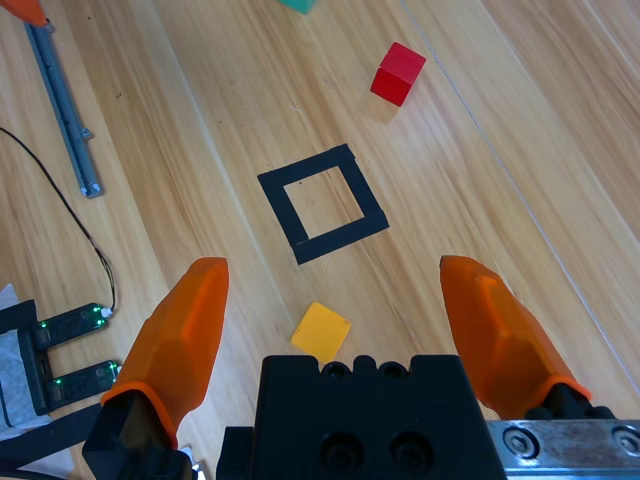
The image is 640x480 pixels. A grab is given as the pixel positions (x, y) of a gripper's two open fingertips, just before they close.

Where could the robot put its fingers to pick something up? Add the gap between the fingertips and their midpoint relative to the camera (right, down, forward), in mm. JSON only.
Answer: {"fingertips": [[370, 69], [418, 94]], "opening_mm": 62, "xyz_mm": [84, -187, 438]}

